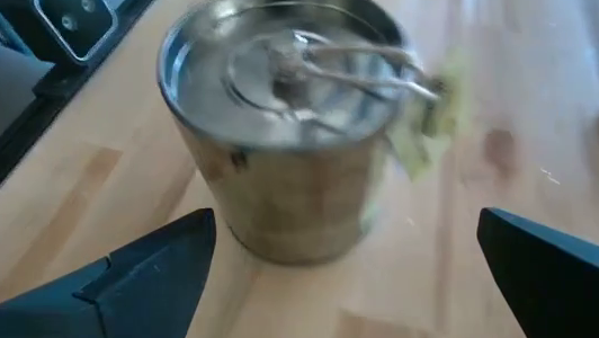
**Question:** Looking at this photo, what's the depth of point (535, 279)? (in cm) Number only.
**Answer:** 8.1

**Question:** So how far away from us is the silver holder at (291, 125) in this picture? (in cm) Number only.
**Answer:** 10.0

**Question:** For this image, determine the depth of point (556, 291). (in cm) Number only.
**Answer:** 7.5

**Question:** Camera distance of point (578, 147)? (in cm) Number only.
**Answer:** 19.1

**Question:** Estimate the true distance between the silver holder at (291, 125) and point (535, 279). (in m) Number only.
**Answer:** 0.070

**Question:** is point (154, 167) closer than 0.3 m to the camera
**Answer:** yes

